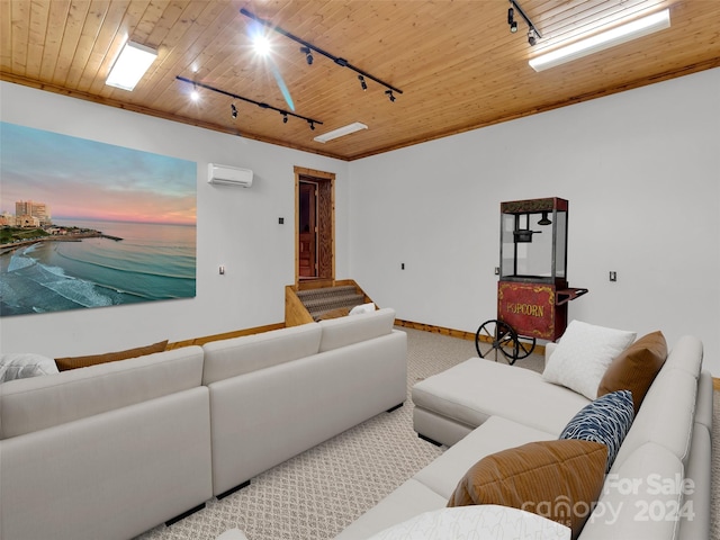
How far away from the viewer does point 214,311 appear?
5.21 m

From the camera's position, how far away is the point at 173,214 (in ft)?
15.8

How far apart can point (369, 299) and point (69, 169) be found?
474 centimetres

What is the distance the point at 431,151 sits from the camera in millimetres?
5723

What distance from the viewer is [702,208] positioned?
3482 mm

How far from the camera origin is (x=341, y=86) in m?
3.92

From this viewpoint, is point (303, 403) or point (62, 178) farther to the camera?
point (62, 178)

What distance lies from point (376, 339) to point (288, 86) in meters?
2.94

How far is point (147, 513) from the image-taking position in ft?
5.39

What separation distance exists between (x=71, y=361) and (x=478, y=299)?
4.64 metres

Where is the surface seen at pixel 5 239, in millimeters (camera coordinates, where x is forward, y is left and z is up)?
(3633, 3617, 315)

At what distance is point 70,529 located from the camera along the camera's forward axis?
1.44 meters

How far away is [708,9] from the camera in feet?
8.68

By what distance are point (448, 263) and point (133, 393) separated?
4638mm

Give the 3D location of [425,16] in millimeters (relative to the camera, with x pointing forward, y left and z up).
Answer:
(2717, -502, 1933)

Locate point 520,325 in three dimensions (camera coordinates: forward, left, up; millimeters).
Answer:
(3875, -1743, -605)

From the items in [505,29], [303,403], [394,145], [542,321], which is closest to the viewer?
[303,403]

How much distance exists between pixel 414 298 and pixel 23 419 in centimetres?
518

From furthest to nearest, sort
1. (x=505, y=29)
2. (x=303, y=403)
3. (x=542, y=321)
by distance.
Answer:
(x=542, y=321), (x=505, y=29), (x=303, y=403)

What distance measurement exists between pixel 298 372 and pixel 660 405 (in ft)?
5.67

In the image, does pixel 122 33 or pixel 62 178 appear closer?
pixel 122 33

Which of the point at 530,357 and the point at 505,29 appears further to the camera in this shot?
the point at 530,357

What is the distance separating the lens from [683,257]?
11.8 ft
